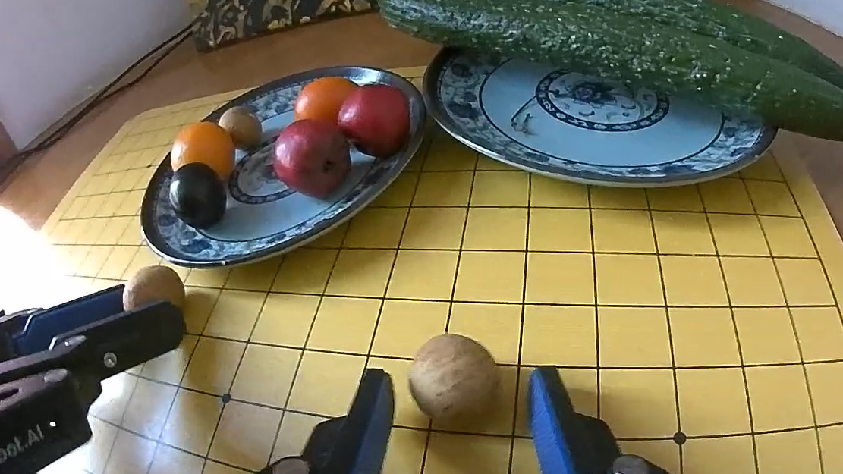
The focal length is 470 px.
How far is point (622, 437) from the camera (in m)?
0.118
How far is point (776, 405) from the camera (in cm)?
11.4
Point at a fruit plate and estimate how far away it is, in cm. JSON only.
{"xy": [270, 218], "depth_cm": 18.7}
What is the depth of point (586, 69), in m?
0.193
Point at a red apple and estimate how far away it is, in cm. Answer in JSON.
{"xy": [312, 163], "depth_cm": 17.3}
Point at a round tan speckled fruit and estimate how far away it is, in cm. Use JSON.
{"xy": [455, 375], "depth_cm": 11.6}
